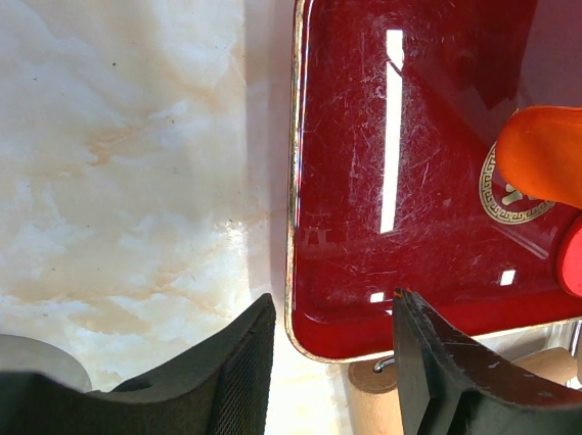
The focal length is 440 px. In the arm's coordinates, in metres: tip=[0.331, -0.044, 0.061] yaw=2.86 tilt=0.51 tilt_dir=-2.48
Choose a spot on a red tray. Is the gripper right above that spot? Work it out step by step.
Red tray: at (433, 234)
Going straight down, the gripper lands at: (305, 244)
Error right in the image ≈ 0.062 m
Error up in the image ≈ -0.004 m
Image right, in the arm's axes = (cos(yaw), sin(yaw)) = (cos(2.86), sin(2.86)) = (-0.961, 0.278)
Image up, in the arm's axes = (-sin(yaw), cos(yaw)) = (-0.278, -0.961)
Move = error right * image right + error up * image up = 0.062 * (-0.961, 0.278) + (-0.004) * (-0.278, -0.961) = (-0.058, 0.021) m
New position = tip + move = (0.331, -0.044) + (-0.058, 0.021) = (0.273, -0.023) m
Length of the move = sqrt((-0.058)^2 + 0.021^2) = 0.062 m
Lined up (within 0.02 m)? 0.062 >= 0.02, so no
